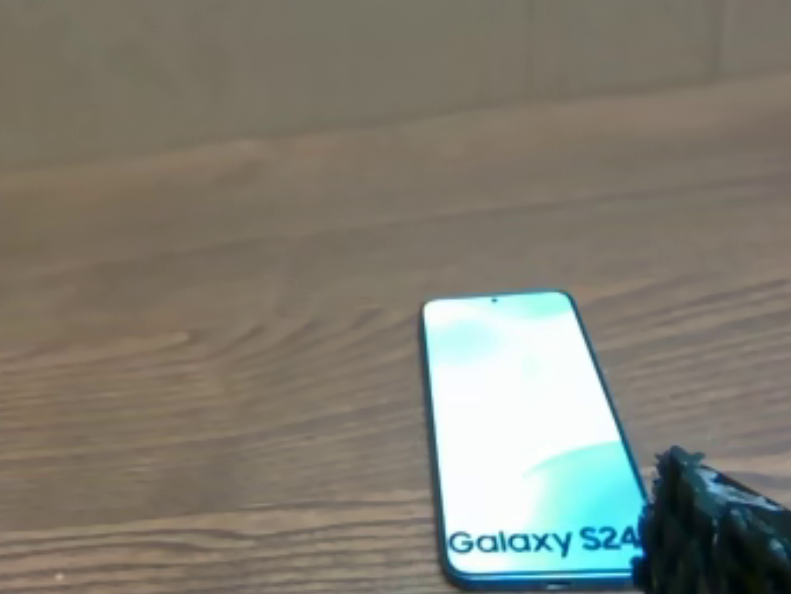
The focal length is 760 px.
end effector approach distance the phone	13.7 cm.
the phone horizontal side vs hand	Right.
